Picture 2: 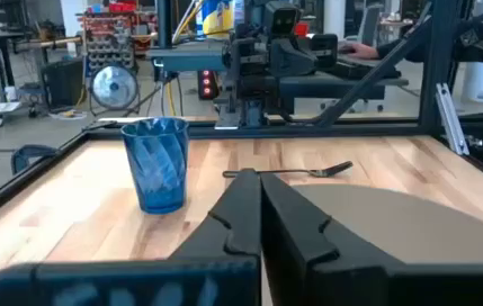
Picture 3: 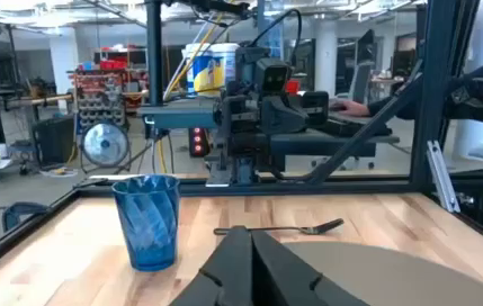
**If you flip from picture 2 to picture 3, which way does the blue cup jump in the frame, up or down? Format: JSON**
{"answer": "down"}

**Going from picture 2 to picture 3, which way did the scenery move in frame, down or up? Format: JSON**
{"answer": "down"}

